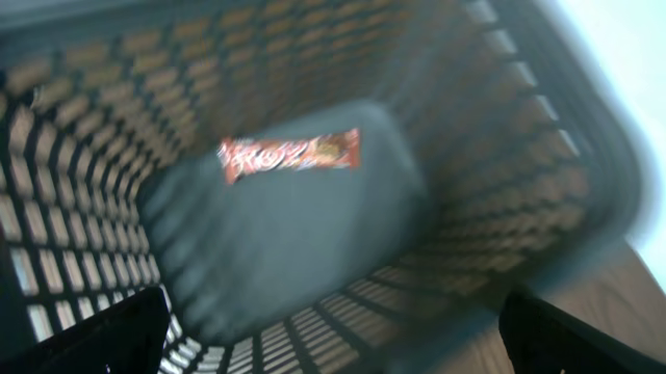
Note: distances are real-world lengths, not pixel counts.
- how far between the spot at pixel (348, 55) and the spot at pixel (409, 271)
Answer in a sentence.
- The straight-line distance between the spot at pixel (348, 55) and the spot at pixel (409, 271) is 25 cm.
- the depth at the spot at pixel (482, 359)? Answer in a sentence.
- The spot at pixel (482, 359) lies at roughly 46 cm from the camera.
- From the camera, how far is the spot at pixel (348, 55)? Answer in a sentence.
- Measured from the camera, the spot at pixel (348, 55) is 38 cm away.
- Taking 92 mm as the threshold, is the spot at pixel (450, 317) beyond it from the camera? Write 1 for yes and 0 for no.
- 1
